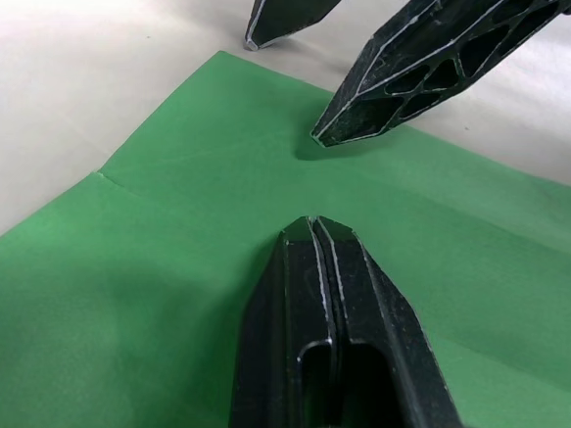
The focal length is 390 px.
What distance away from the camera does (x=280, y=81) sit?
128 mm

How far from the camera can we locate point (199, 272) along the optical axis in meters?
0.09

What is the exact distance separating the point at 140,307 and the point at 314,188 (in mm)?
53

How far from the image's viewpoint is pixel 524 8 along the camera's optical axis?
86 mm

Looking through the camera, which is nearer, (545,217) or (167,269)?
(167,269)

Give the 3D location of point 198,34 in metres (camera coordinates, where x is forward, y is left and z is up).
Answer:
(0.140, 0.032, 0.066)

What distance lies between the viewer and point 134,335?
0.08 metres

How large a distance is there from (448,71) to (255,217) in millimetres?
62

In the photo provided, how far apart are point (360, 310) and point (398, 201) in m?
0.05

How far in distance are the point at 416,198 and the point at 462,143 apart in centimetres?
3.4

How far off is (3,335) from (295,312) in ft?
0.20

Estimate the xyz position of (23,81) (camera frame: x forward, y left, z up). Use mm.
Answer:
(118, 82, 41)

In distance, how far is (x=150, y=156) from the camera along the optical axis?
4.25 inches

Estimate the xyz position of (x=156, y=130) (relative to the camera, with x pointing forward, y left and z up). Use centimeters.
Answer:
(11.1, 3.8, 2.4)

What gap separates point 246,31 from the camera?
0.14 meters

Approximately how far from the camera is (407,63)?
9.1 cm

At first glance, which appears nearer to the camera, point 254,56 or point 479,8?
point 479,8

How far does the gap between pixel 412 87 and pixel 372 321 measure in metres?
0.06

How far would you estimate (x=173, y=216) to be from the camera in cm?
9.4

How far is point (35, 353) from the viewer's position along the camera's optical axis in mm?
74

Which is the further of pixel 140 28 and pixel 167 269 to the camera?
pixel 140 28
